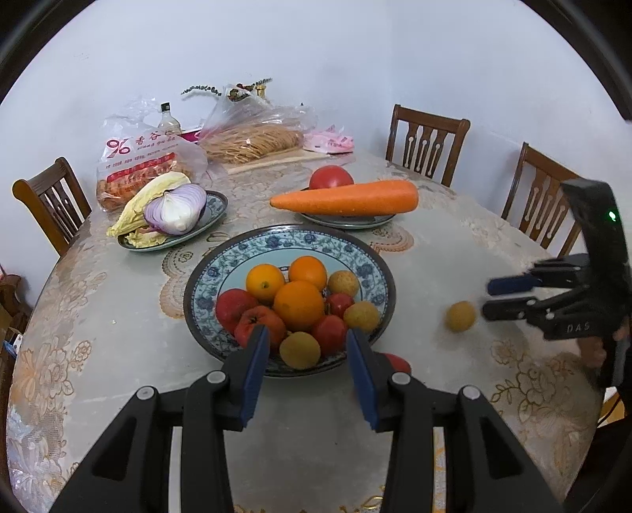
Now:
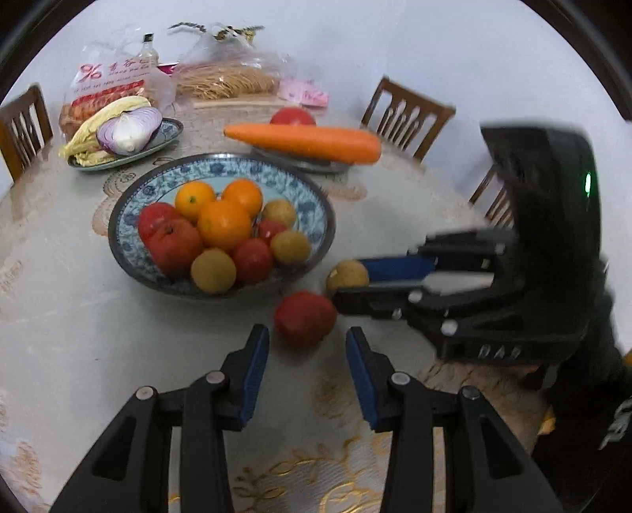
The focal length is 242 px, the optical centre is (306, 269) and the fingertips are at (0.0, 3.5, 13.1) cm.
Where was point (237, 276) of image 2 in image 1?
[322, 352]
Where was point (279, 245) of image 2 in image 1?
[353, 318]
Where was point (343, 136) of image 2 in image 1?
[382, 188]
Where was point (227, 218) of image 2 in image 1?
[303, 301]
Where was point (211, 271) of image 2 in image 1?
[298, 351]
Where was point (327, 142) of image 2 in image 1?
[368, 198]
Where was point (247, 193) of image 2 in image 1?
[311, 269]
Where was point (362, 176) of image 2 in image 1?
[404, 222]
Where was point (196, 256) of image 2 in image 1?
[282, 339]
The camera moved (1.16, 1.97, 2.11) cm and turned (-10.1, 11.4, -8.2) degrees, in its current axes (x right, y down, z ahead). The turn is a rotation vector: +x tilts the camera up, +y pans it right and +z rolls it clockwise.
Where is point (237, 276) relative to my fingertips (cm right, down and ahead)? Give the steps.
Match in image 1: (322, 352)
Lens distortion: small
Without the rotation = (322, 352) rotated by (10.1, -11.4, 8.2) degrees = (265, 305)
Parallax in y = 305 - 276 = 29 px
Pixels from centre = 305 - 269 = 36 px
Depth = (focal length × move down - pixels from centre × move ahead) / parallax = (242 × 1.97 - 36 × 2.11) / 29 = (476.74 - 75.96) / 29 = 400.78 / 29 = 13.8 cm
Right of the camera = (x - centre x) × depth / focal length = (237 - 306) × 13.8 / 242 = -3.9 cm
Down from the camera = (y - centre y) × depth / focal length = (276 - 269) × 13.8 / 242 = 0.4 cm
From the fingertips = (right, down, depth) - fingertips = (-3.9, 0.4, 13.8) - (0.0, 3.5, 13.1) = (-3.9, -3.1, 0.7) cm
Between the fingers? no
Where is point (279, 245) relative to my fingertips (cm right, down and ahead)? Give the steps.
Match in image 1: (353, 318)
Lens distortion: small
Without the rotation = (353, 318) rotated by (10.1, -11.4, 8.2) degrees = (300, 277)
Parallax in y = 277 - 245 = 32 px
Pixels from centre = 277 - 269 = 8 px
Depth = (focal length × move down - pixels from centre × move ahead) / parallax = (242 × 1.97 - 8 × 2.11) / 32 = (476.74 - 16.88) / 32 = 459.86 / 32 = 14.4 cm
Right of the camera = (x - centre x) × depth / focal length = (279 - 306) × 14.4 / 242 = -1.6 cm
Down from the camera = (y - centre y) × depth / focal length = (245 - 269) × 14.4 / 242 = -1.4 cm
From the fingertips = (right, down, depth) - fingertips = (-1.6, -1.4, 14.4) - (0.0, 3.5, 13.1) = (-1.6, -4.9, 1.3) cm
Between the fingers? no
